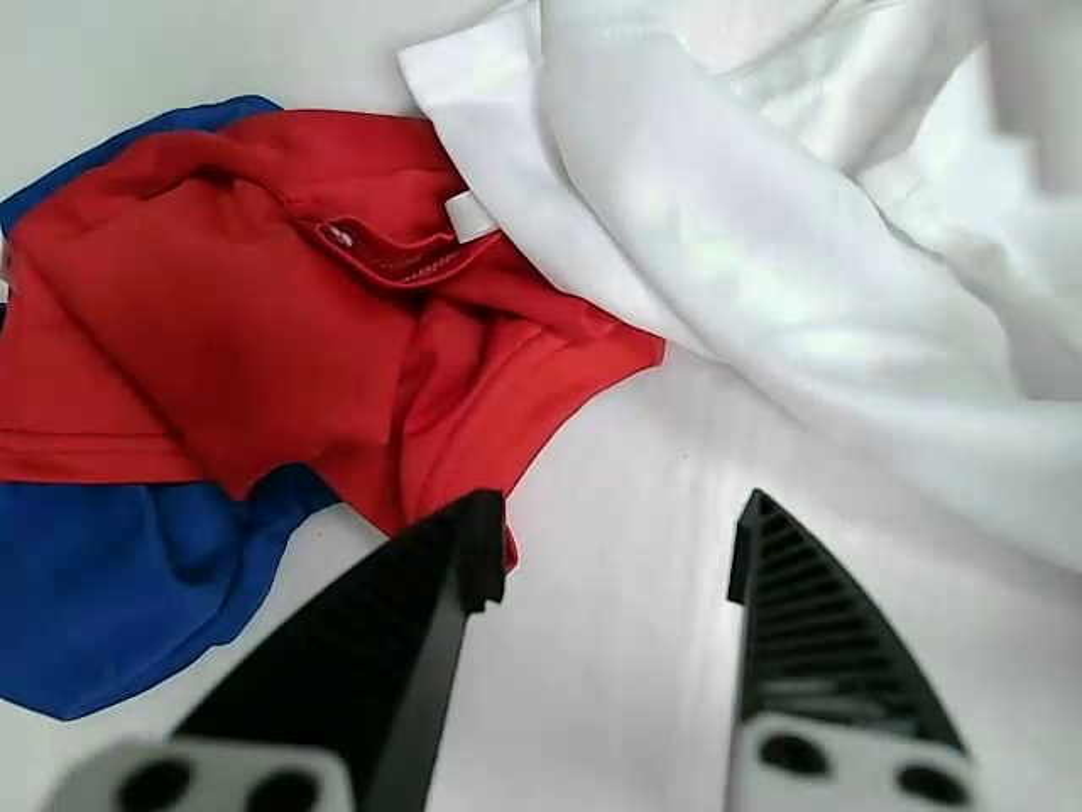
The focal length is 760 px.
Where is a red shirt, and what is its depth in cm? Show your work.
Pixel: (273, 286)
Edges: (312, 466), (361, 116)
Apparent span = √((361 - 312)² + (466 - 116)²) = 353 px
Actual span ≈ 12.3 cm
Distance from the camera = focal length × actual span / apparent span = 760 × 12.3 / 353 = 26.5 cm
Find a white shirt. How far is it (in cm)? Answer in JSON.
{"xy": [795, 239], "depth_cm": 24.2}
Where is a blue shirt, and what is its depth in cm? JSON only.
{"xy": [117, 628], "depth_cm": 24.5}
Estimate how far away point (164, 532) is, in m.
0.261
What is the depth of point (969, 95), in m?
0.229
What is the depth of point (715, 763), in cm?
25.3
